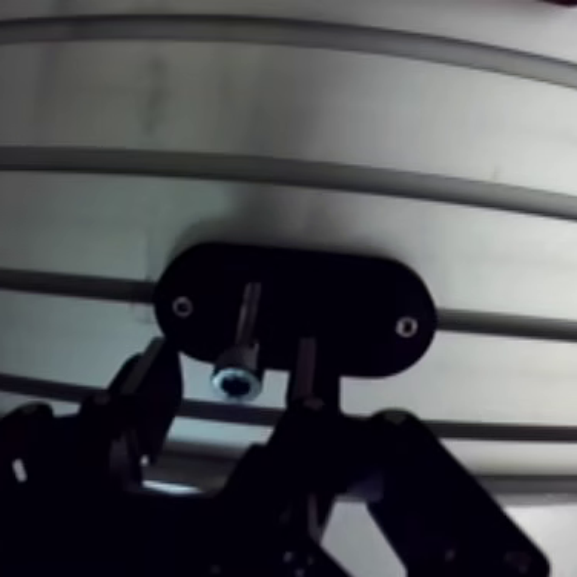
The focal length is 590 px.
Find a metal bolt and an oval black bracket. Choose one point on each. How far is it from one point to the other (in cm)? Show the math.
Metal bolt: at (405, 323), depth ≈ 21.2 cm
Oval black bracket: at (349, 301), depth ≈ 21.0 cm
Difference across the image ≈ 2.2 cm
Depth difference = 21.2 - 21.0 = 0.2 cm
Distance = √(difference across the image² + depth difference²) = √(2.2² + 0.2²) = 2.2 cm
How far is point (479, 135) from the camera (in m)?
0.200
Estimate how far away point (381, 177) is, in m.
0.209
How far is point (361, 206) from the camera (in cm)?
20.9
